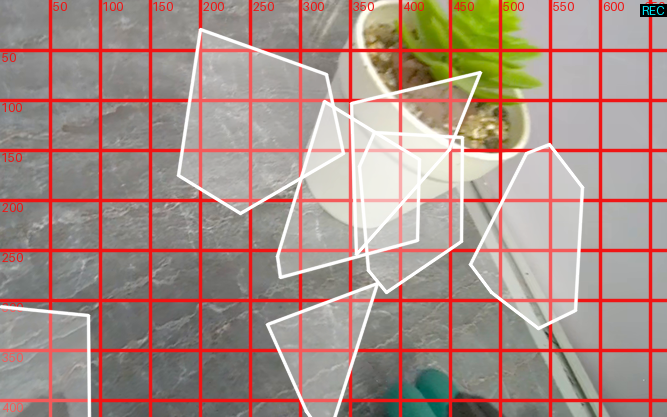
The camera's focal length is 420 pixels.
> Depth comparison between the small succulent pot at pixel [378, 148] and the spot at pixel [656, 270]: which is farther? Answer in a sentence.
Ranking the small succulent pot at pixel [378, 148] and the spot at pixel [656, 270] by depth, the farther comes out as the spot at pixel [656, 270].
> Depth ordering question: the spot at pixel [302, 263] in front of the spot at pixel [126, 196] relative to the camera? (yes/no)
No
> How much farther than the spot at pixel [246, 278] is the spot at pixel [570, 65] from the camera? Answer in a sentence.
Measured from the camera, the spot at pixel [570, 65] sits behind the spot at pixel [246, 278] by 0.160 metres.
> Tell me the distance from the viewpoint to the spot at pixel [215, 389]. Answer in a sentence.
Along the camera's viewing axis, the spot at pixel [215, 389] is 0.171 metres out.
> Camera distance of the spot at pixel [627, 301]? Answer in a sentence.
Along the camera's viewing axis, the spot at pixel [627, 301] is 0.317 metres out.
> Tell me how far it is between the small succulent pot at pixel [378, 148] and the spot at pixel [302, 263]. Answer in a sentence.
The vector from the small succulent pot at pixel [378, 148] to the spot at pixel [302, 263] has a length of 0.070 metres.
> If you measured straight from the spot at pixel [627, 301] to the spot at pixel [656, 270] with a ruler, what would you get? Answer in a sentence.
The distance of the spot at pixel [627, 301] from the spot at pixel [656, 270] is about 0.025 metres.
